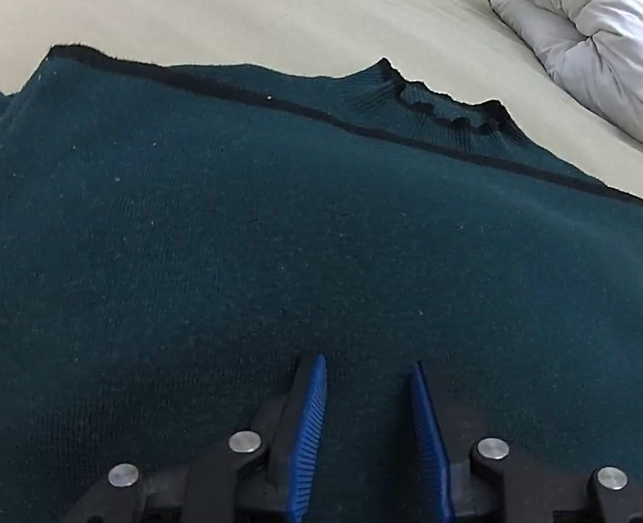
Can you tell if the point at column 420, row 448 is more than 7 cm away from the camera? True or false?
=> true
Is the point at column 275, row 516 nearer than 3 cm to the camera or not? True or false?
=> false
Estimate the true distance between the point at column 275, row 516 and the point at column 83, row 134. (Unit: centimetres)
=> 15.0 cm
